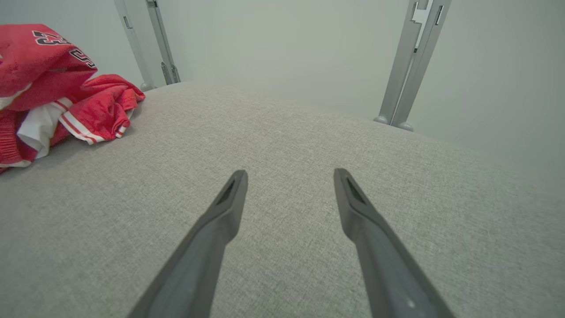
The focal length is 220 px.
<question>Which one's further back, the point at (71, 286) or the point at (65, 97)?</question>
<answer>The point at (65, 97)</answer>
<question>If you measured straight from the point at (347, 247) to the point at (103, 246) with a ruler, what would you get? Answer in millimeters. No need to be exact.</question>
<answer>181 millimeters</answer>
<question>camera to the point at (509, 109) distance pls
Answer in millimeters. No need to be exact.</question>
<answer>430 millimeters</answer>
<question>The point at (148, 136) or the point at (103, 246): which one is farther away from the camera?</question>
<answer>The point at (148, 136)</answer>
